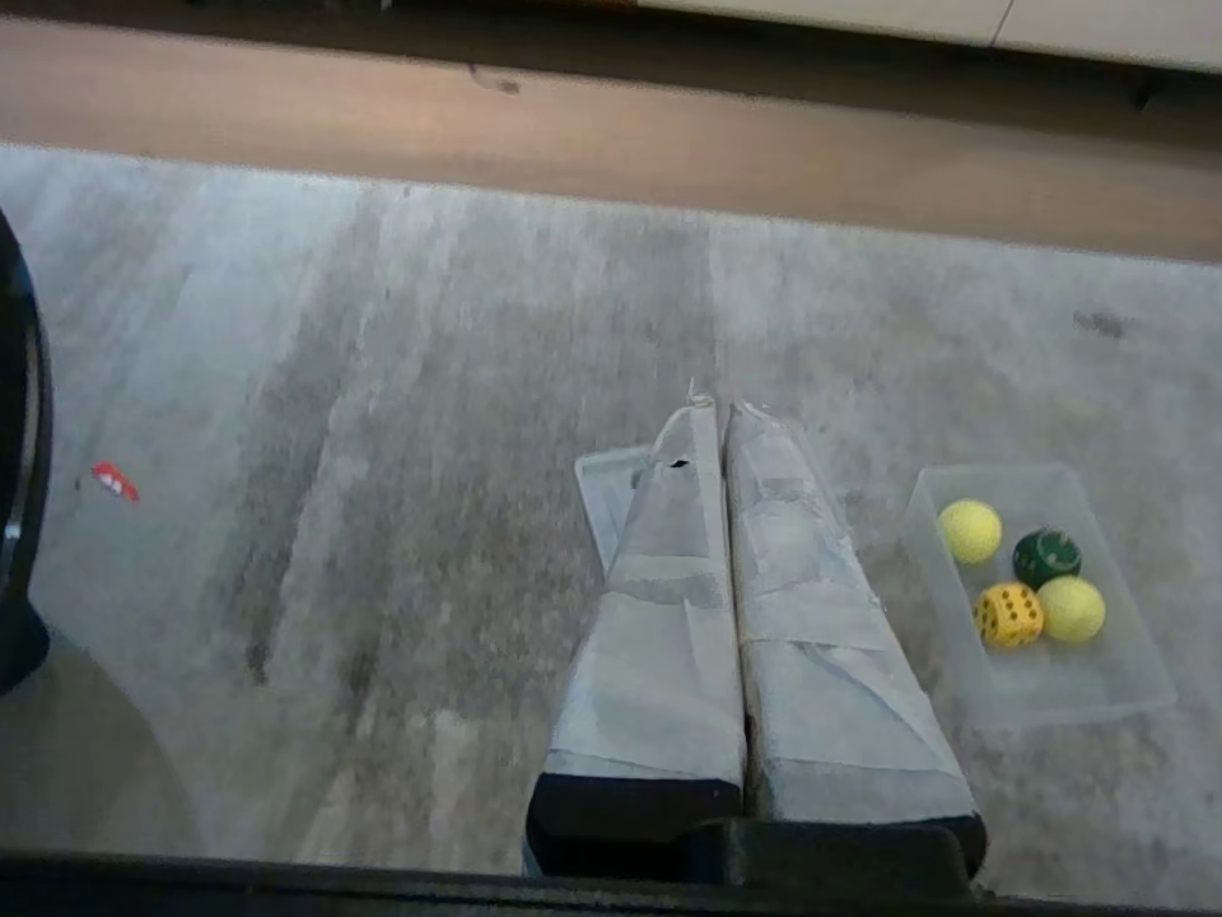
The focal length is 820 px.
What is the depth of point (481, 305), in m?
1.036
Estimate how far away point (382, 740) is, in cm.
72.7
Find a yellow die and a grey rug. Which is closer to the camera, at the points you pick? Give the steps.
Yellow die: pixel (1004, 609), depth ≈ 80.9 cm
Grey rug: pixel (354, 352), depth ≈ 97.0 cm
Compare the depths: 80.9 < 97.0
Closer: yellow die
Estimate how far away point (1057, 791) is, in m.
0.765
